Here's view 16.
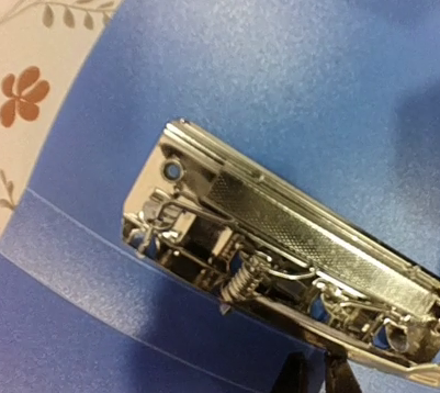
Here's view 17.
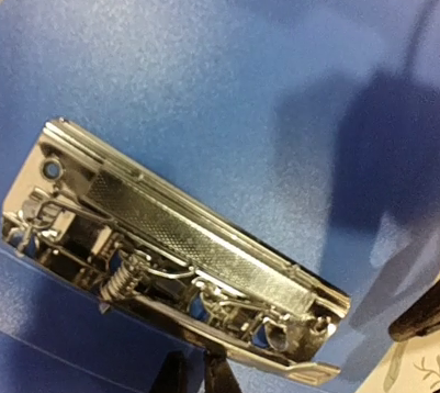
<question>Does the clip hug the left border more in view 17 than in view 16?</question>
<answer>yes</answer>
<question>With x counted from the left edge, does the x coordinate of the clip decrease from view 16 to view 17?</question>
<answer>yes</answer>
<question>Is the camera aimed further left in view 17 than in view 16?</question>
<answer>no</answer>
